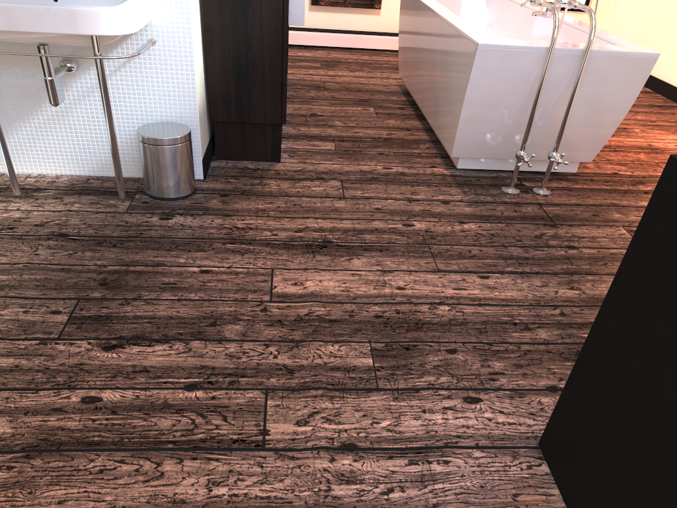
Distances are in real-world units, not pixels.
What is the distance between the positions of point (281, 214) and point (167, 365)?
100 centimetres

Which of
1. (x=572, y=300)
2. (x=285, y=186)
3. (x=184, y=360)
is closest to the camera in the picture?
(x=184, y=360)

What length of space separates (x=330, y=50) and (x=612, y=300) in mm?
4838

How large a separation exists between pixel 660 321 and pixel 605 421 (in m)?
0.27

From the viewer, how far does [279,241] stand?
2265 millimetres

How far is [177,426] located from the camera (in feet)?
4.76

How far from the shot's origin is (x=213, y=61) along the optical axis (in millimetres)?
2654

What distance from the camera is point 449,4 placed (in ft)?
14.0

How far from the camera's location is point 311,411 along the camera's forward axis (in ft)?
4.99

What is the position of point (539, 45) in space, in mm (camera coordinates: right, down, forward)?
(855, -982, 2487)

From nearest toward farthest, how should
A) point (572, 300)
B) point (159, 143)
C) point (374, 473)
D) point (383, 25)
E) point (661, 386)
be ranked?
point (661, 386) → point (374, 473) → point (572, 300) → point (159, 143) → point (383, 25)

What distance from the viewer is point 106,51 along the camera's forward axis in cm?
237

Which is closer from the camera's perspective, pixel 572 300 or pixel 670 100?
pixel 572 300

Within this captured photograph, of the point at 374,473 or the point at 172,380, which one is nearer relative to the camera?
the point at 374,473

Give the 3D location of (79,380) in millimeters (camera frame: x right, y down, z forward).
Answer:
(-689, 273, 1560)

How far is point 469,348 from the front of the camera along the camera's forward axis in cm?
178

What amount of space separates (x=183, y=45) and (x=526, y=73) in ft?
4.80

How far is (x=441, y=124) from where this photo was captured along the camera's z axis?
10.2ft

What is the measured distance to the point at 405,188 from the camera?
9.12 feet

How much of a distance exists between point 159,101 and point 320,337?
1.38 meters

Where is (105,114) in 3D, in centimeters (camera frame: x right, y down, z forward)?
(-87, -61, 220)

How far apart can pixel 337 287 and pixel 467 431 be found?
713mm

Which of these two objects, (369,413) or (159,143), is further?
(159,143)
